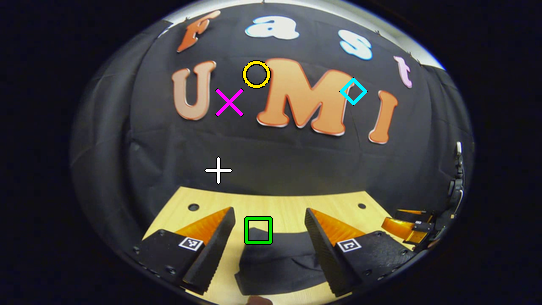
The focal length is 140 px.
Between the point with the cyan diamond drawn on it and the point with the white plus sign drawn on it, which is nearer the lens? The point with the cyan diamond drawn on it is closer to the camera.
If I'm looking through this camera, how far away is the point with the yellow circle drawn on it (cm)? 36.7 cm.
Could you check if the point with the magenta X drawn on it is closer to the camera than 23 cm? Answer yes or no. no
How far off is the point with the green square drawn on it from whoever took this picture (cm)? I'd estimate 41.4 cm.
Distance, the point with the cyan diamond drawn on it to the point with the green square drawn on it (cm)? About 64.9 cm, straight-line.
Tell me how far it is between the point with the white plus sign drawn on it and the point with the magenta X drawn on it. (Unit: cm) Around 31.1 cm.
